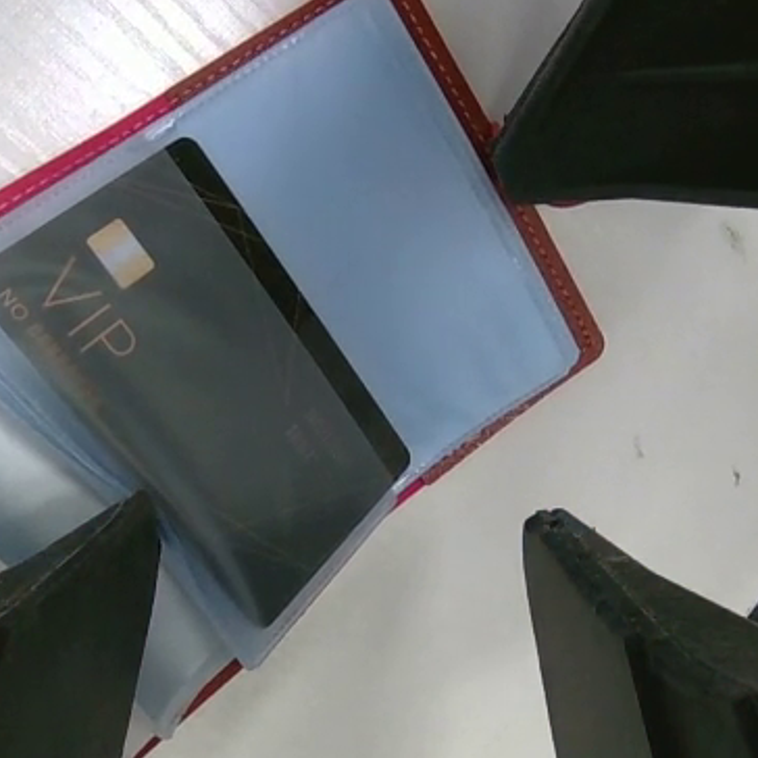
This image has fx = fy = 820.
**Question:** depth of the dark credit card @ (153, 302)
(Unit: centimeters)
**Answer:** Around 14.9 centimeters.

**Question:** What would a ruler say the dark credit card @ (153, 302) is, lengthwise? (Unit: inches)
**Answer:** around 3.2 inches

